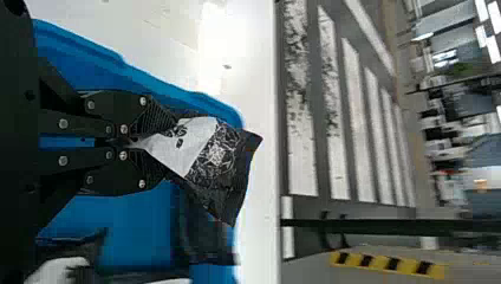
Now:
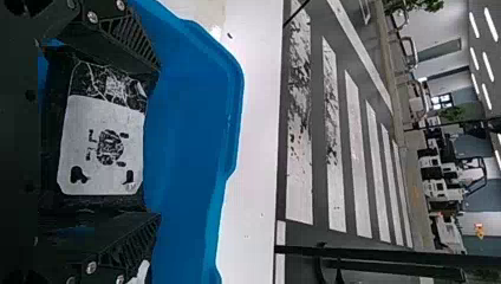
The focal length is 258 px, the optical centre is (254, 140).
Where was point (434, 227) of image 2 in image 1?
[436, 186]
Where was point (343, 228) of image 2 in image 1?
[345, 196]
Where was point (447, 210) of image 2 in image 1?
[449, 168]
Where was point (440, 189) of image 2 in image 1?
[441, 149]
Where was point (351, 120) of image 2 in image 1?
[351, 89]
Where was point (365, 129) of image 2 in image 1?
[366, 97]
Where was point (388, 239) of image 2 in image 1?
[390, 201]
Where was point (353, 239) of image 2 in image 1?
[356, 205]
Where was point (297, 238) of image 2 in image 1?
[302, 210]
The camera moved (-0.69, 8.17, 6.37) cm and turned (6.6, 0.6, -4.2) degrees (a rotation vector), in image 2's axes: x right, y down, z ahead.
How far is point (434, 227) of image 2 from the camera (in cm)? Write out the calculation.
In image 1: (436, 186)
Lens distortion: small
With the camera's turn undone = (436, 186) rotated by (-6.6, -0.6, 4.2) degrees = (432, 231)
Disparity in y = 231 - 227 = 4 px, too small to triangulate
Depth by eye ≈ 726.1 cm
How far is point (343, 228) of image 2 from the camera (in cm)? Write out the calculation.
In image 1: (345, 196)
Lens distortion: small
With the camera's turn undone = (345, 196) rotated by (-6.6, -0.6, 4.2) degrees = (339, 234)
Disparity in y = 234 - 228 = 6 px, too small to triangulate
Depth by eye ≈ 250.0 cm
